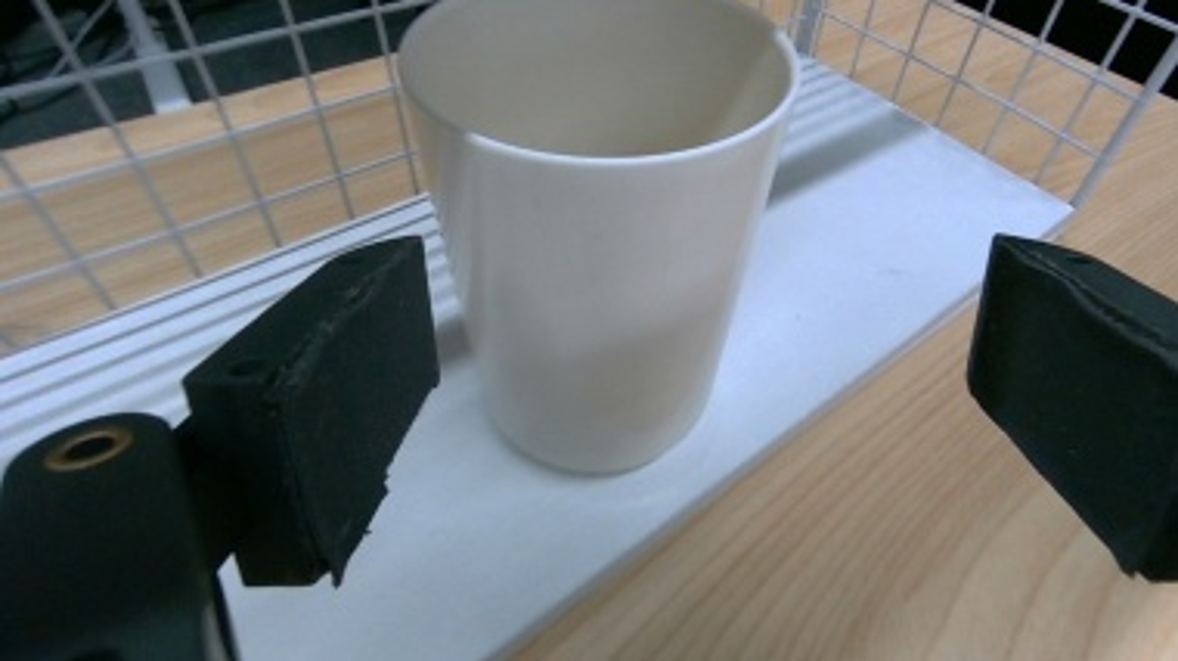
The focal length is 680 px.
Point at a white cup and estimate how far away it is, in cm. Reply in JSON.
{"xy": [599, 228], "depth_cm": 10.8}
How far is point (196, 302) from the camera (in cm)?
20.8
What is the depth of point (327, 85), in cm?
32.7
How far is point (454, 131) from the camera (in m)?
0.102
